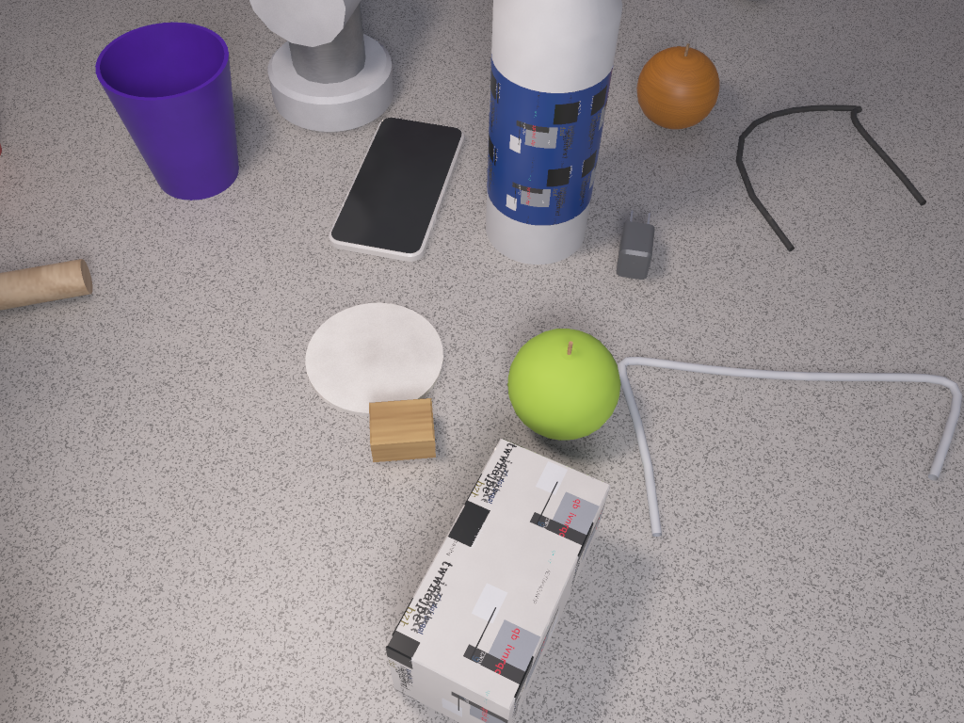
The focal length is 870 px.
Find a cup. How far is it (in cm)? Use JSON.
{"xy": [181, 122], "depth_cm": 60.1}
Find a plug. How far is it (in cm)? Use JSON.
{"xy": [635, 249], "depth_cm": 61.0}
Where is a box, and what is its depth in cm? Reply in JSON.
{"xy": [497, 587], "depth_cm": 41.9}
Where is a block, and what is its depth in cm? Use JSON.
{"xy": [402, 430], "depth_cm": 52.4}
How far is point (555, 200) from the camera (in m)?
0.588
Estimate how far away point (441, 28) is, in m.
0.811
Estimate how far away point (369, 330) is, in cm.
59.3
